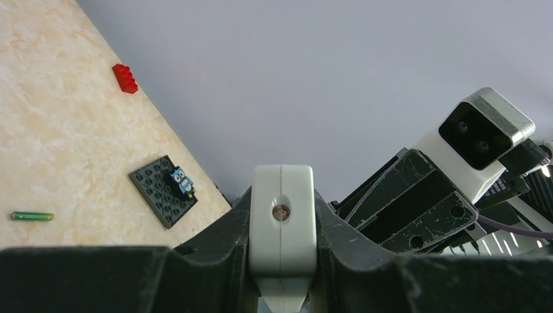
### Tell me the distance from the camera to pixel x=259, y=48.
[A] 8cm
[B] 36cm
[C] 75cm
[D] 17cm
C

### Tell me how far into the scene pixel x=266, y=145 sits, measured from the camera.
[A] 84cm
[B] 401cm
[C] 183cm
A

### Estimate the distance that separates pixel x=266, y=145 and pixel x=86, y=10.
[A] 56cm
[B] 100cm
[C] 176cm
A

